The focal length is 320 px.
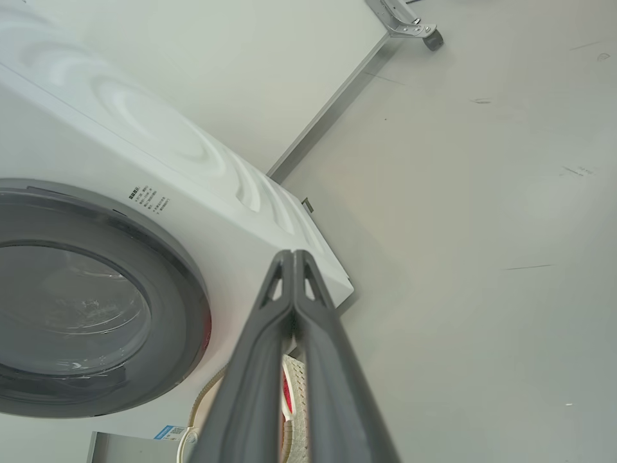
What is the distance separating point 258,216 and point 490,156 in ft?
1.446

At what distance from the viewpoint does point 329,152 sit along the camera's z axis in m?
1.071

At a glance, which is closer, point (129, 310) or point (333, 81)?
point (129, 310)

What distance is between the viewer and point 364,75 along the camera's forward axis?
1161mm

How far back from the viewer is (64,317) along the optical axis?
0.520 metres

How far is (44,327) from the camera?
0.520m

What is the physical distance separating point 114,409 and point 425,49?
46.72 inches

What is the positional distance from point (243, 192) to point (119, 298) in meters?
0.314

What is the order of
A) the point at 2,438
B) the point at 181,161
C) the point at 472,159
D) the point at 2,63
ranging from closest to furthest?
1. the point at 2,63
2. the point at 181,161
3. the point at 472,159
4. the point at 2,438

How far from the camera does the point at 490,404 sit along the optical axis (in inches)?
16.13

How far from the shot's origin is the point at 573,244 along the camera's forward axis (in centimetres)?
44.3

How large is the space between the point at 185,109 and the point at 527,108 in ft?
2.835

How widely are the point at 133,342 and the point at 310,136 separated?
3.140ft

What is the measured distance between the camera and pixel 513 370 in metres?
0.413

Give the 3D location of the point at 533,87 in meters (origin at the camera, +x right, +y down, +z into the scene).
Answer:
(0.414, -0.264, 0.623)

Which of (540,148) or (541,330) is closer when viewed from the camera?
(541,330)

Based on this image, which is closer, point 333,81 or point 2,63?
point 2,63

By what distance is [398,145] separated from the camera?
2.726ft

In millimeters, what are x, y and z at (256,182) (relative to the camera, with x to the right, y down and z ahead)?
(-136, -125, 819)

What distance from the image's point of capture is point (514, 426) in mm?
380

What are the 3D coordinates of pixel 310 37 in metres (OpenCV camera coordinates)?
(0.005, -0.570, 0.973)

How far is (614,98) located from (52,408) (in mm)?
1086

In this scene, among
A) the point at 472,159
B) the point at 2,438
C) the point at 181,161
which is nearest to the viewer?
the point at 181,161
